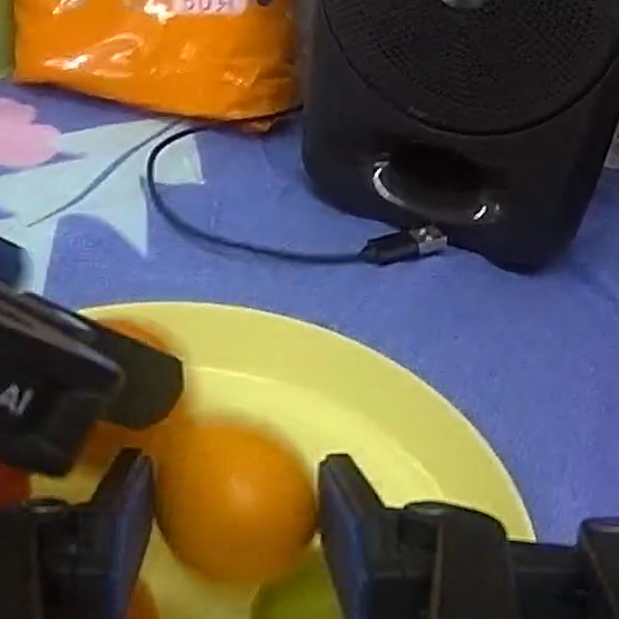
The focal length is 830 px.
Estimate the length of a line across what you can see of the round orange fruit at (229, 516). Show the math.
Physical size ≈ 2.7 cm
Edges: (222, 583), (240, 422)
Size in the image = √((240 - 222)² + (583 - 422)²) = 162 px
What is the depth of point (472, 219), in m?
0.31
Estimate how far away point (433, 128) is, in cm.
30.1
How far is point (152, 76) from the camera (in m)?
0.38
